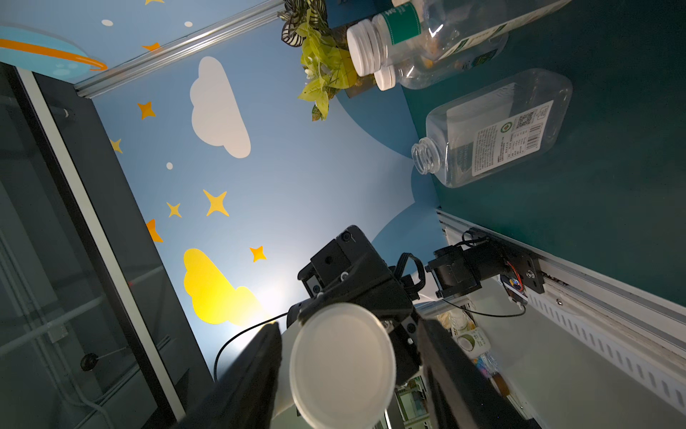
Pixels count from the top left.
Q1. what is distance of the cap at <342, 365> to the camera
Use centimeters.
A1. 8.4cm.

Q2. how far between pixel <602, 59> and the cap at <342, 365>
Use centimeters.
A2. 30.9cm.

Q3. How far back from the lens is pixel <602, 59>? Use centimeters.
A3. 20.9cm.

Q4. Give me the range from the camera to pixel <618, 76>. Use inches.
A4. 8.0in.

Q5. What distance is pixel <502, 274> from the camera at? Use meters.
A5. 0.508m.

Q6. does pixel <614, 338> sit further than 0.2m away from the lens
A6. Yes.

